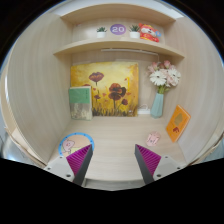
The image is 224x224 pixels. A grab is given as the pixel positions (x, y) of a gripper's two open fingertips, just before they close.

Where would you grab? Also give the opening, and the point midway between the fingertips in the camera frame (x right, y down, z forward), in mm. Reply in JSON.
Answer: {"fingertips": [[146, 136], [158, 142]], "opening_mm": 84, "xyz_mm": [230, 159, 442]}

